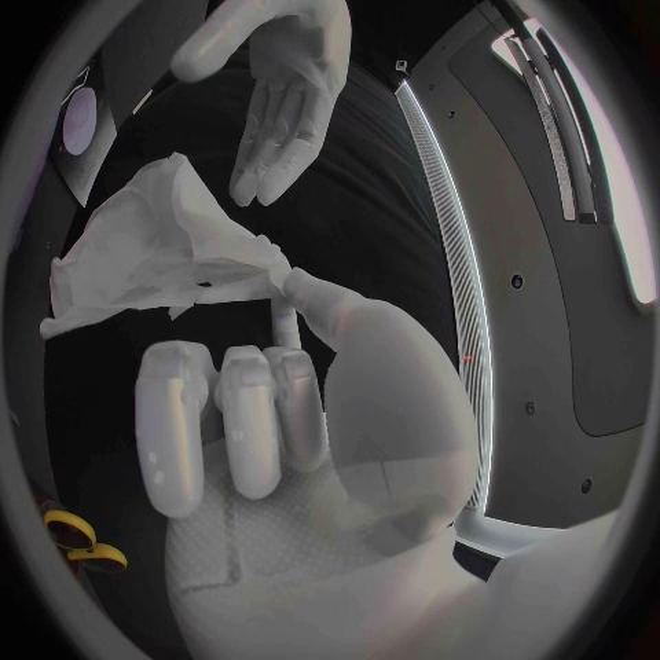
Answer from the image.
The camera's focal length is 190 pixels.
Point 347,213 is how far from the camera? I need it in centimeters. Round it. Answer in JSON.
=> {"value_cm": 73}
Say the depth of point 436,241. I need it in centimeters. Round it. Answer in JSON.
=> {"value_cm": 111}
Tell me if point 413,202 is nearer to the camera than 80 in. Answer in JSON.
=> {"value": true}
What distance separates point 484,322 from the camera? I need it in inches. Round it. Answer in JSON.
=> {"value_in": 36}
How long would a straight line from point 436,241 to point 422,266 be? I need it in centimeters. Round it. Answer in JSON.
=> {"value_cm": 34}
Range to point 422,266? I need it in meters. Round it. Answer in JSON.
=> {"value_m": 0.96}
